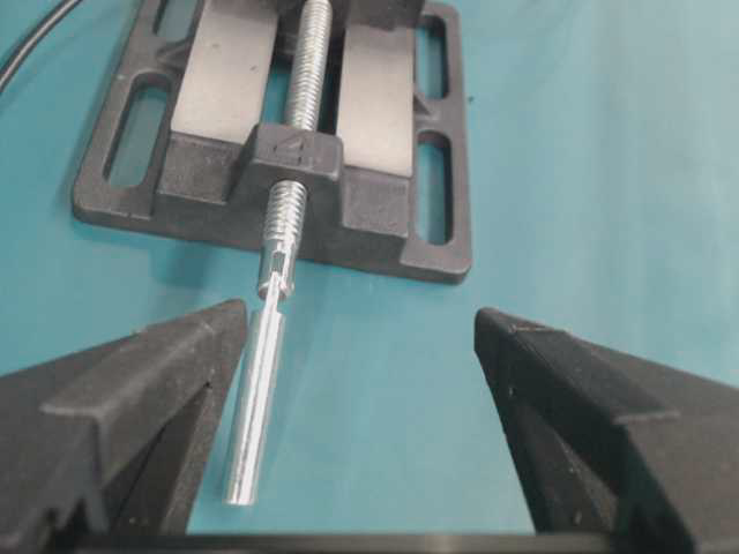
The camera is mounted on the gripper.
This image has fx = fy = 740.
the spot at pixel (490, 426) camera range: 0.281 m.
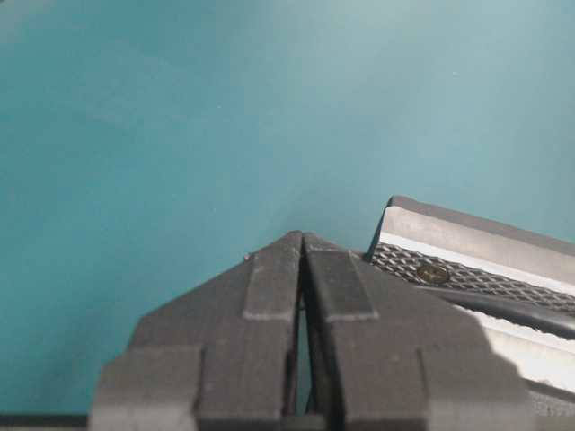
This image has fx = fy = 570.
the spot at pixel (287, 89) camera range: 0.306 m.
